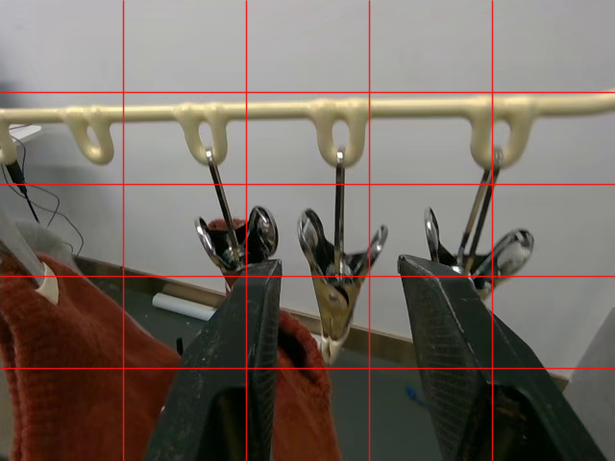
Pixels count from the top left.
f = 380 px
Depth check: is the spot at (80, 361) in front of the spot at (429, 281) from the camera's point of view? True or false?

False.

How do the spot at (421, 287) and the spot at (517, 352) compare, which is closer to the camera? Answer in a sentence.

The spot at (517, 352) is nearer the lens.

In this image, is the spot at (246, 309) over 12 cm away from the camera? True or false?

False.

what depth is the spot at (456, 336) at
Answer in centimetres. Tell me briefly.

Roughly 7 cm from the viewpoint.

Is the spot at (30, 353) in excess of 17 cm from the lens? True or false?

False.

